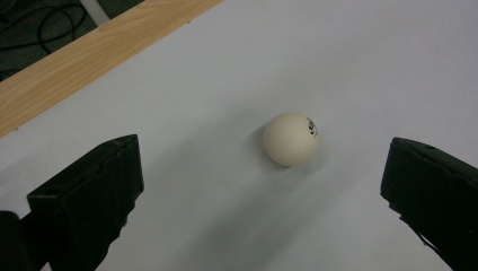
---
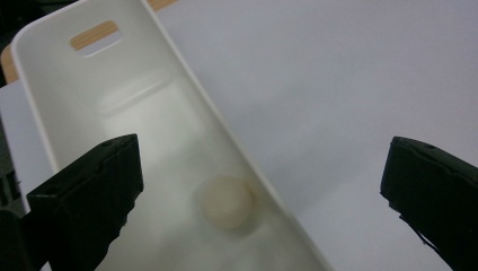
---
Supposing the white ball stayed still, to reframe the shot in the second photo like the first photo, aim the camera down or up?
down
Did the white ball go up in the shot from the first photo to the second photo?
no
